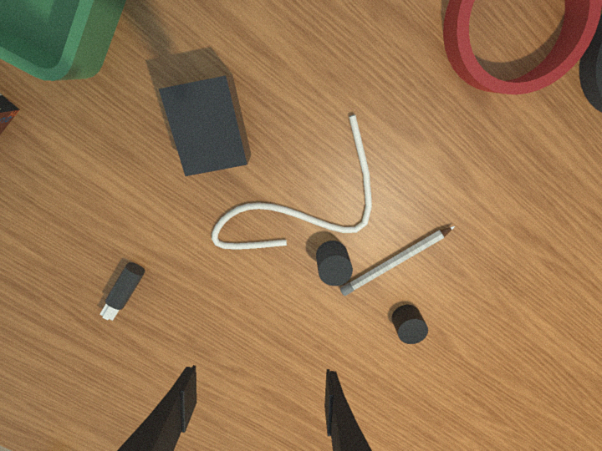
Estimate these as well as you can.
* **distance the pencil @ <395, 260> to the cylinder @ <410, 324> (cm):** 5.7
* **the block @ <206, 124> z-depth (cm):** 25.9
* **viewer distance to the cylinder @ <410, 324> (cm):** 33.7
* **lens-to-point at <132, 92> distance (cm):** 28.1
